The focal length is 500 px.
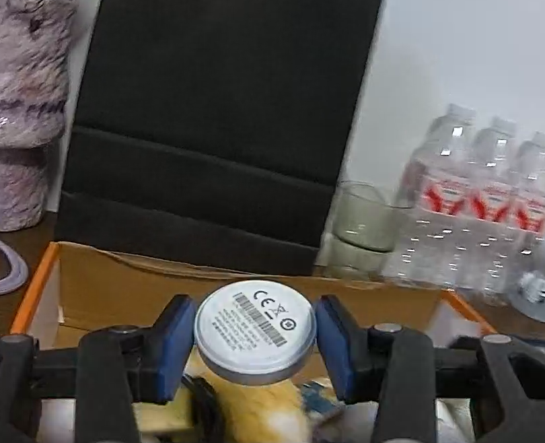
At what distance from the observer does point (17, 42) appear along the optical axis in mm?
393

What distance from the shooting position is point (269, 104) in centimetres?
44.0

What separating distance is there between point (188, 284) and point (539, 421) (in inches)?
12.57

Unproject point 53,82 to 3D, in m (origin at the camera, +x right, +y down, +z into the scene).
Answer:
(-0.212, -0.132, 0.441)

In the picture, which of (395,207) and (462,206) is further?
(395,207)

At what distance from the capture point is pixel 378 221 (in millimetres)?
552

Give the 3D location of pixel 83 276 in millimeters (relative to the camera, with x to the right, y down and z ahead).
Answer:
(-137, 41, 348)

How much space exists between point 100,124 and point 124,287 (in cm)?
16.4

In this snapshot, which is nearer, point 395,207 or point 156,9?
point 156,9

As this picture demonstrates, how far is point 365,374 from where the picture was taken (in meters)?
0.10

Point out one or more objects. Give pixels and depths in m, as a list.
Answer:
- open cardboard box (126, 283): 0.356 m

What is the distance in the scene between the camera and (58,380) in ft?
0.30

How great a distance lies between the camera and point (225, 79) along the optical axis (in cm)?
43.4

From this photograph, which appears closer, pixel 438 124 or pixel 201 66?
pixel 201 66

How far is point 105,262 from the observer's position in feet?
1.14

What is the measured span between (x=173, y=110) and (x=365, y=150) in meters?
0.24

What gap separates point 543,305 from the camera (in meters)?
0.60

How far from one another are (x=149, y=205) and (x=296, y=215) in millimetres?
138
